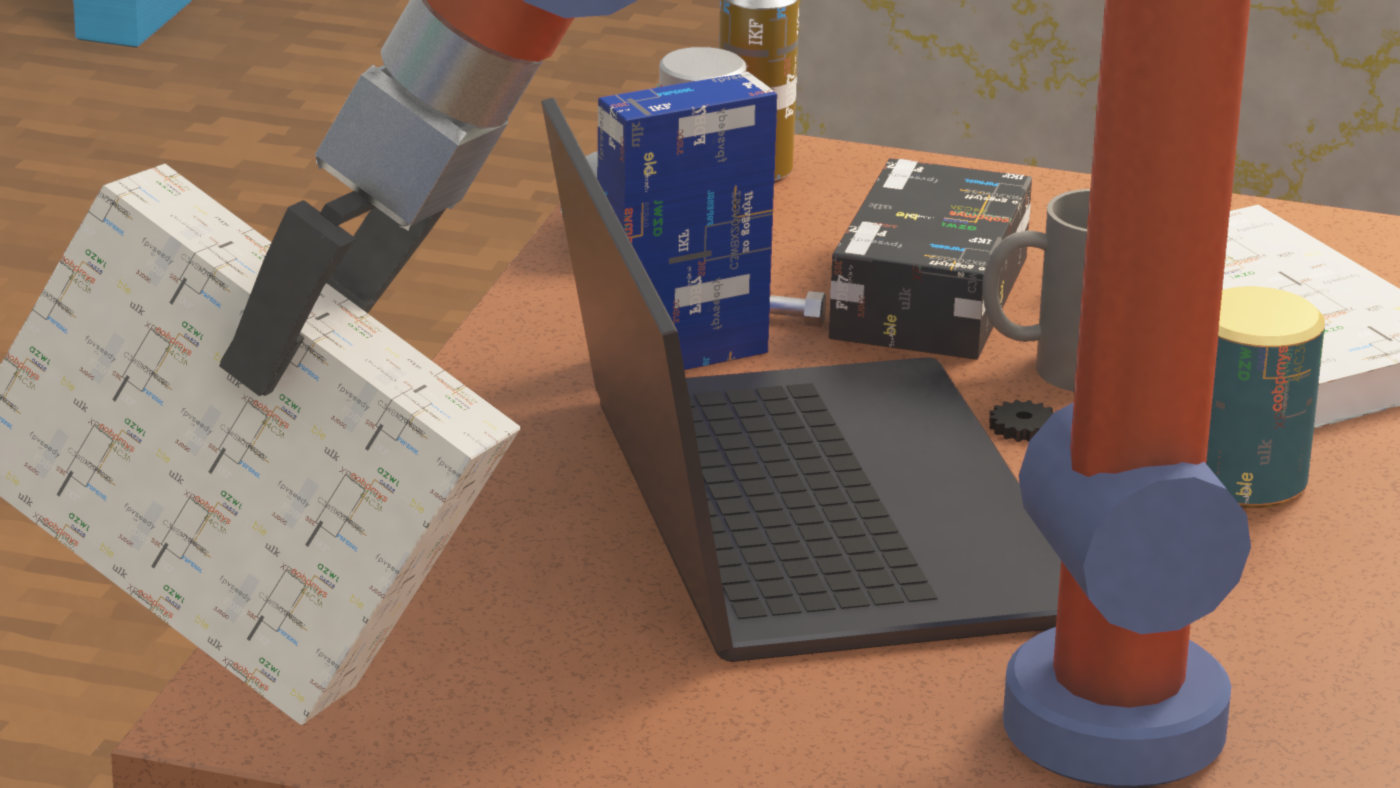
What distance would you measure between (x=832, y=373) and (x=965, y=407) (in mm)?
88

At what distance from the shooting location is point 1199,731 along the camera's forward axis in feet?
6.230

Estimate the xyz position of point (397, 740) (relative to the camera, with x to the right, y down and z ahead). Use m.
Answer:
(-0.154, 0.177, 1.926)

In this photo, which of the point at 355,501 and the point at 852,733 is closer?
the point at 355,501

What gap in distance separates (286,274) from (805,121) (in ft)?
4.396

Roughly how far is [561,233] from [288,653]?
31.44 inches

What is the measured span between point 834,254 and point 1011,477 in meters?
0.227

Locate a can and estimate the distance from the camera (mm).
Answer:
(1265, 394), 2133 mm

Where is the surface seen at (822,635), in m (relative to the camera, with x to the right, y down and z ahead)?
(0.065, 0.128, 2.008)

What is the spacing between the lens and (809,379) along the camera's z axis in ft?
7.473

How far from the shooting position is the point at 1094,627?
6.203ft

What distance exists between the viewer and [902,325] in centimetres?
233.7

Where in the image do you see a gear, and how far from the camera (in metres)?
[1018,419], 2.246 metres

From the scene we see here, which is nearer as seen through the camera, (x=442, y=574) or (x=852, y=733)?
(x=852, y=733)

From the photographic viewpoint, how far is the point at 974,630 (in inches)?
79.86

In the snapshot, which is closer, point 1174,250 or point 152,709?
point 1174,250

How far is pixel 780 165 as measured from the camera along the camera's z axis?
2.561 meters

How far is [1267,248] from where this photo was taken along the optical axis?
2419mm

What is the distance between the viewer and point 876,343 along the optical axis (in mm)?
2347
